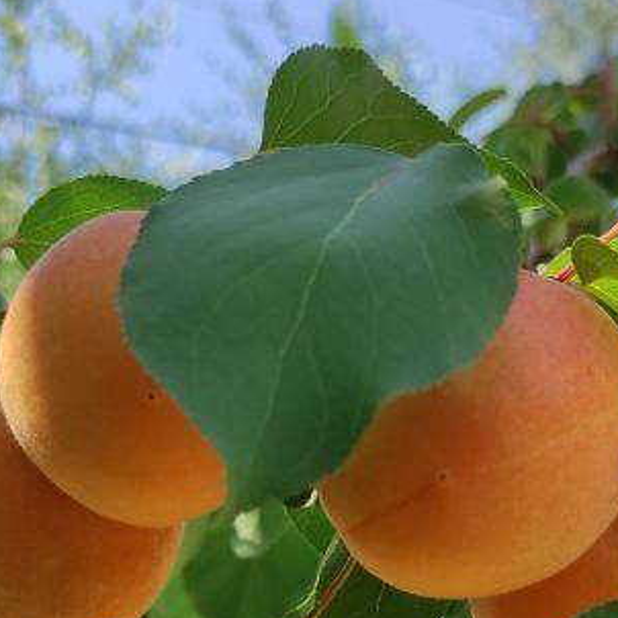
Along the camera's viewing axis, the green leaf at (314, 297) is 0.30 m out.
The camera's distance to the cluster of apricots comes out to 0.34 m.
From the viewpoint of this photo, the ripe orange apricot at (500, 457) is 0.34 m away.
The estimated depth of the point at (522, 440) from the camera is 0.34 m.
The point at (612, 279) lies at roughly 0.38 m from the camera.
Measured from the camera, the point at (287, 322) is 0.29 m away.
